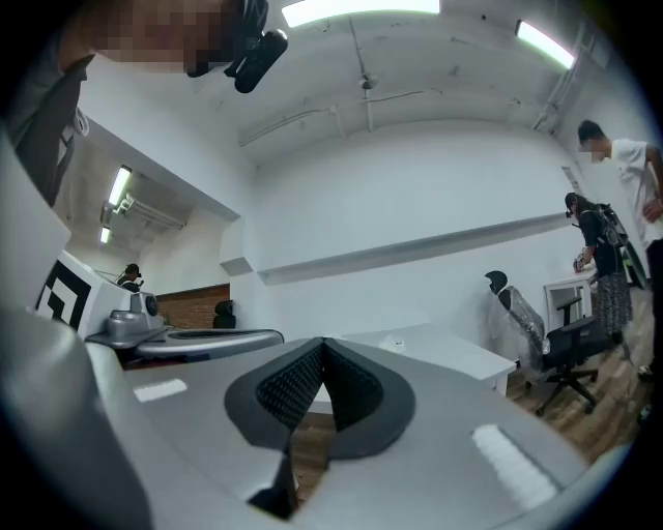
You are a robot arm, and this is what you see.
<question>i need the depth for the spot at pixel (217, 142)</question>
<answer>Roughly 1.30m.</answer>
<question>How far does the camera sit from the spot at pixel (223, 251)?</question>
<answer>Roughly 1.62m.</answer>
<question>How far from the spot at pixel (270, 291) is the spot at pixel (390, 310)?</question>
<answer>Roughly 1.29m.</answer>
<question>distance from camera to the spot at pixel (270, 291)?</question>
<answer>Roughly 1.73m.</answer>
